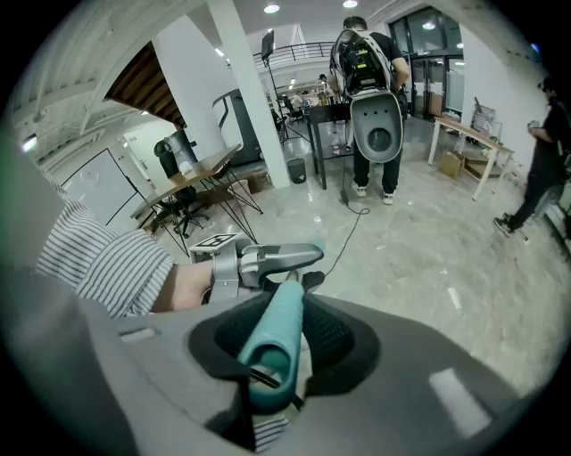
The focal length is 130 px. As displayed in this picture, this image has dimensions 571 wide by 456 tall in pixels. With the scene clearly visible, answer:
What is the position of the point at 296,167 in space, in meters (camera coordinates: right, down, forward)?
(0.122, -0.726, 1.561)

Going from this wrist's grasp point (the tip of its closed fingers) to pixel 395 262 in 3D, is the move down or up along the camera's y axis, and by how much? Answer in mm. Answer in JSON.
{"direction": "down", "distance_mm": 186}

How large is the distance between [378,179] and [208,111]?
2390 millimetres

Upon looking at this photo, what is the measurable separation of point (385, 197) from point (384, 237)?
1.449ft

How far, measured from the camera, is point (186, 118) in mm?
1173

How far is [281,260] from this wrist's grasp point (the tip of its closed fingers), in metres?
0.07

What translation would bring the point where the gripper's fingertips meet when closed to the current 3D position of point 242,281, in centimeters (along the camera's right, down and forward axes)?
(-5.3, 2.1, 6.3)

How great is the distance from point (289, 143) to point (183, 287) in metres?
1.86

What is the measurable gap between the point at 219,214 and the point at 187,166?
0.94m

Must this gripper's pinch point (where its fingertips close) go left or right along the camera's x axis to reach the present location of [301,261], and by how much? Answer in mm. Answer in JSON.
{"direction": "right", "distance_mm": 26}

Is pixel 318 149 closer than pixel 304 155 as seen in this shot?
Yes

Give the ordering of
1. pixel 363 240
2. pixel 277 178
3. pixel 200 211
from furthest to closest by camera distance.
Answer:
pixel 200 211
pixel 277 178
pixel 363 240

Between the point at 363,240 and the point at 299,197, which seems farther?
the point at 299,197

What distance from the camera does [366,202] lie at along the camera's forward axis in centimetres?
118.3

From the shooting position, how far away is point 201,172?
2.074 feet

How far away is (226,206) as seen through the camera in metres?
1.80

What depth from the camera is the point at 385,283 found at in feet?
2.25

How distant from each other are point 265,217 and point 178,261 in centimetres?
112.5

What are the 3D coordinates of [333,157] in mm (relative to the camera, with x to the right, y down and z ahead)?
(485, -731, 1269)

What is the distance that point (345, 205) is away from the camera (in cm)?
122.9

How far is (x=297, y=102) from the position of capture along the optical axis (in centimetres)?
401.6

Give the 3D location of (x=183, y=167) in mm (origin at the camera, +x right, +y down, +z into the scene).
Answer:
(-789, -454, 830)

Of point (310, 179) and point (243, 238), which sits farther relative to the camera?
point (310, 179)

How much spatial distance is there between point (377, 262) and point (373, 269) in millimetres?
65

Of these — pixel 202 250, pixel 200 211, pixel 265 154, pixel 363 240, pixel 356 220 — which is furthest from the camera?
pixel 200 211

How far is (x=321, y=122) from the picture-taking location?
96.5 centimetres

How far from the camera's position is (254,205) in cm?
162.8
